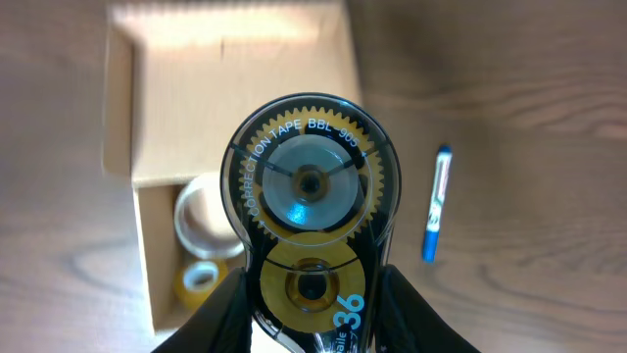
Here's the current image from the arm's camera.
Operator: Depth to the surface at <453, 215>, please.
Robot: 39.8 cm
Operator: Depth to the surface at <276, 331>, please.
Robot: 8.4 cm
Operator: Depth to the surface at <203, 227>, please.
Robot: 37.1 cm
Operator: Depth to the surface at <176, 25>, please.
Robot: 27.2 cm
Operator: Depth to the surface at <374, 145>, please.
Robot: 8.5 cm
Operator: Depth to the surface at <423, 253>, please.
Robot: 39.3 cm
